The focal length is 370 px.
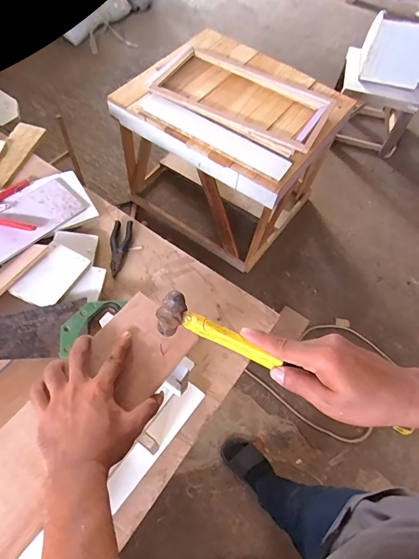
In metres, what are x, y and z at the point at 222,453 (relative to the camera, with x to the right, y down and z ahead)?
(0.050, 0.655, 1.382)

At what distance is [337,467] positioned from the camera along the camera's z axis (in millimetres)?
1384

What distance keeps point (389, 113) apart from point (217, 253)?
4.483 ft

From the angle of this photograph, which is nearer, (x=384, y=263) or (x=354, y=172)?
(x=384, y=263)

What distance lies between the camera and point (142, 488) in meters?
0.635

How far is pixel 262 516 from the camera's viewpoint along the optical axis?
127.6 cm

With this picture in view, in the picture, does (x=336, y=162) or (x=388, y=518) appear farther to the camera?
(x=336, y=162)

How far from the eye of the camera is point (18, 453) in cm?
41.0

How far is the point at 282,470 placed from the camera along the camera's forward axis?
1.386 meters

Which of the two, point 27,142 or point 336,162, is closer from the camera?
point 27,142

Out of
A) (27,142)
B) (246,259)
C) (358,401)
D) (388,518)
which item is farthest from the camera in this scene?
(246,259)

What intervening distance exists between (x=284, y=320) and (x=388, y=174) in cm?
128.5

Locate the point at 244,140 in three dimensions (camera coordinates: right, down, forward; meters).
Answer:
(0.125, -0.496, 1.313)

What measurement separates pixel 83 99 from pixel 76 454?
2573 millimetres

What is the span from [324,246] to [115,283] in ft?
4.306

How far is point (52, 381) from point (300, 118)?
52.54 inches

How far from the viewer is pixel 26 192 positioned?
2.889 ft

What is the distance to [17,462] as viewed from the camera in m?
0.404

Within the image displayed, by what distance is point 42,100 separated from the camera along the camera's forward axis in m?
2.389

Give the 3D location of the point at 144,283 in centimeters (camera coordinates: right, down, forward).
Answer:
(-14.8, 0.8, 84.2)

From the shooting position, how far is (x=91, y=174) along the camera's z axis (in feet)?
6.782

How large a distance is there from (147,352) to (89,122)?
2.139 m

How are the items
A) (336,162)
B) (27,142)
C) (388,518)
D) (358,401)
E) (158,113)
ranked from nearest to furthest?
(358,401), (388,518), (27,142), (158,113), (336,162)
